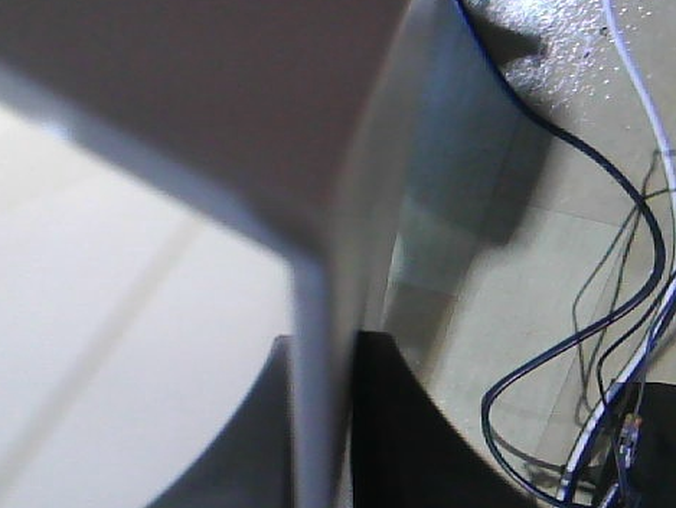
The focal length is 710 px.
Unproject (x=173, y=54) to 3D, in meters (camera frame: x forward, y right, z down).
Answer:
(0.135, -0.032, -0.038)

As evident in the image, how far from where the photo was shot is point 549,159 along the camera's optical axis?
61.3 cm

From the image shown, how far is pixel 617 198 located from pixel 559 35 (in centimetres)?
15.2

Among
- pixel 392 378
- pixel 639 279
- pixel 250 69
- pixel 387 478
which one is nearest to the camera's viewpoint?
pixel 387 478

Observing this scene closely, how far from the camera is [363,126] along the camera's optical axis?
0.095 m

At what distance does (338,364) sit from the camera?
10.9cm

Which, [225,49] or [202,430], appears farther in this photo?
[202,430]

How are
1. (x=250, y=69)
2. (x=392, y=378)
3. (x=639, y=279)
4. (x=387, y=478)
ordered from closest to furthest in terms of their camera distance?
(x=387, y=478)
(x=392, y=378)
(x=250, y=69)
(x=639, y=279)

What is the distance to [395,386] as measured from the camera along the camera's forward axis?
3.87 inches

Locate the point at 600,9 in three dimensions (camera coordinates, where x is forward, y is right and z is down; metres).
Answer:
(0.562, 0.208, -0.194)

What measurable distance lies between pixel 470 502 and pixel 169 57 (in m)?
0.099

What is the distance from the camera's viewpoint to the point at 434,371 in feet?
2.300

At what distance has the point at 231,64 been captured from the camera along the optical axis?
0.127 metres

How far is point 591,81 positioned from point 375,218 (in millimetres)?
499

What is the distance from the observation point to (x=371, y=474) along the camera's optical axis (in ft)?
0.286

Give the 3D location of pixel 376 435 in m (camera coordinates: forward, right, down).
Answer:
(0.088, 0.005, 0.022)

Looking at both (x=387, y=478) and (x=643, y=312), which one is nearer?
(x=387, y=478)

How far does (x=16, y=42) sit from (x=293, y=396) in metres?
0.099

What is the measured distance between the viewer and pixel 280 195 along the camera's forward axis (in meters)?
0.101

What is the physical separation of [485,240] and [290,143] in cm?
56.4

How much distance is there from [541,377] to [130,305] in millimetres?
504

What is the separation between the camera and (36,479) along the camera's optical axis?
24.4cm
